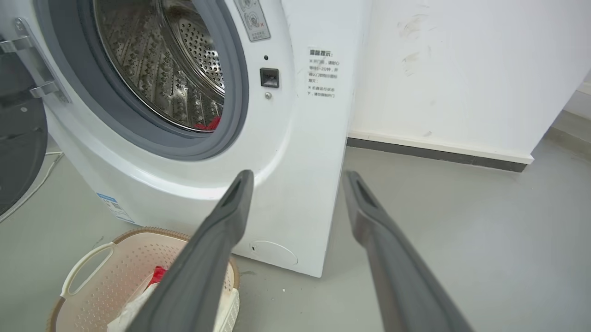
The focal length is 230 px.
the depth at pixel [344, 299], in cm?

51.9 cm

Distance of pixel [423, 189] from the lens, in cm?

77.8 cm

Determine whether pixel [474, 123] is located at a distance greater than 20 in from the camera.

yes

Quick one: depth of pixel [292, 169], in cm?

32.5 cm

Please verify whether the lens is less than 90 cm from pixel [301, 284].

yes

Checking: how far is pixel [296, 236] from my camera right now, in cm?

43.8 cm

